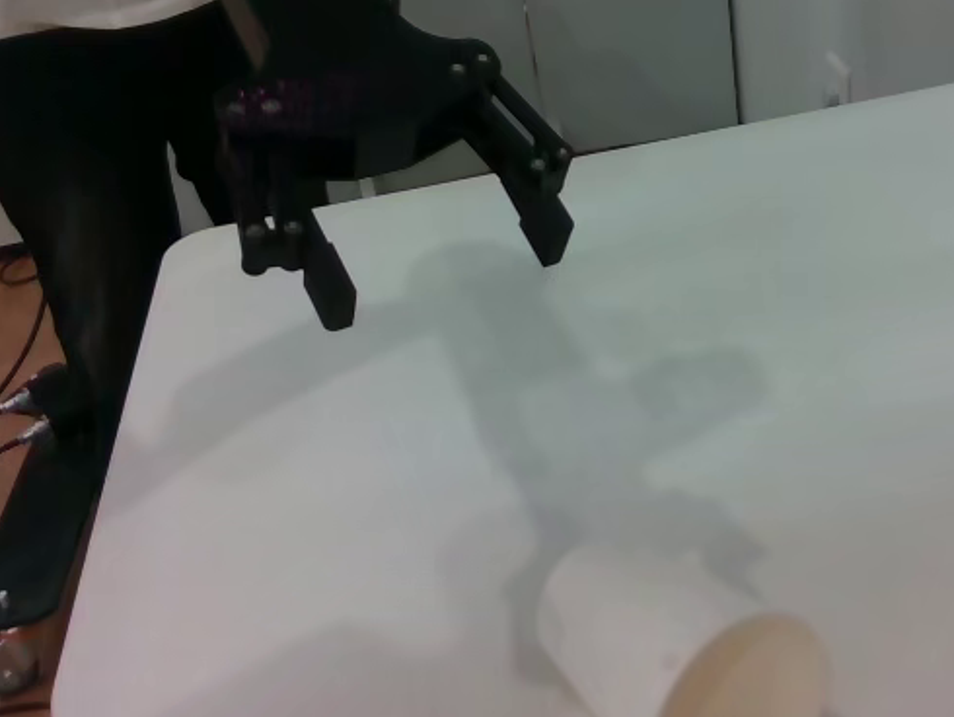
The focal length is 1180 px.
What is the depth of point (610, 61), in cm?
188.4
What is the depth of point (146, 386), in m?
0.634
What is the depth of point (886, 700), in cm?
42.6
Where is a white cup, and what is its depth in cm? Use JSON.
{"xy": [664, 653], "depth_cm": 45.3}
